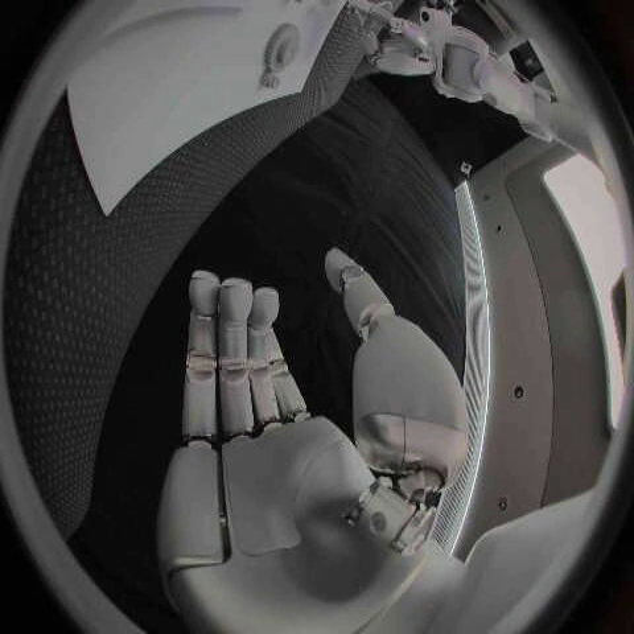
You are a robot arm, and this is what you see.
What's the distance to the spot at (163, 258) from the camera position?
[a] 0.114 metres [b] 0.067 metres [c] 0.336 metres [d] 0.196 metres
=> d
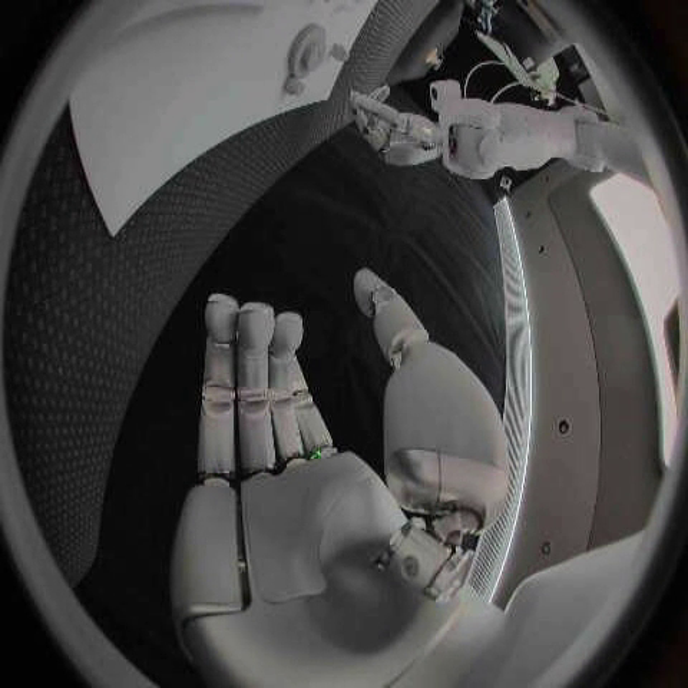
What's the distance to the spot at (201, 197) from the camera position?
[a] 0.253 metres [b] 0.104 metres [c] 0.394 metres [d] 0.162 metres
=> d
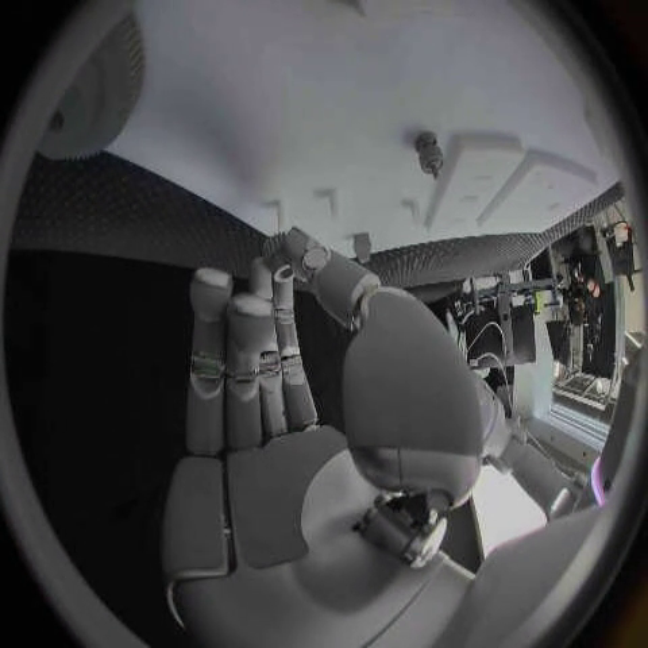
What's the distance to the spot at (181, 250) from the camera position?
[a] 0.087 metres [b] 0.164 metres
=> b
